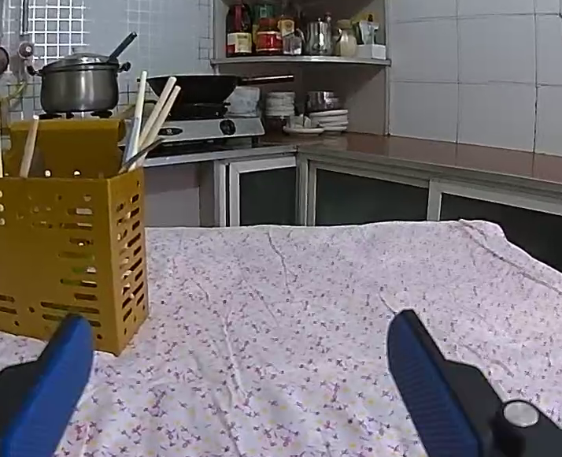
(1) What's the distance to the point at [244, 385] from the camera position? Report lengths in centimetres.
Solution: The camera is 30.6 cm from the point at [244, 385].
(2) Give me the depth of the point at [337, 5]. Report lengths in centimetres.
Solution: Approximately 196.4 cm.
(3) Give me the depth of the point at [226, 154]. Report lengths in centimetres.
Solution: Somewhere near 141.9 cm.
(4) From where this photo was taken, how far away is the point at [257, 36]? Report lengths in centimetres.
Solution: It's roughly 189.2 cm from the lens.
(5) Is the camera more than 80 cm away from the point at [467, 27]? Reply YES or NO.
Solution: YES
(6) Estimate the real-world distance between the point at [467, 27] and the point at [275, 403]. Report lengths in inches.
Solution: I get 68.4 in.
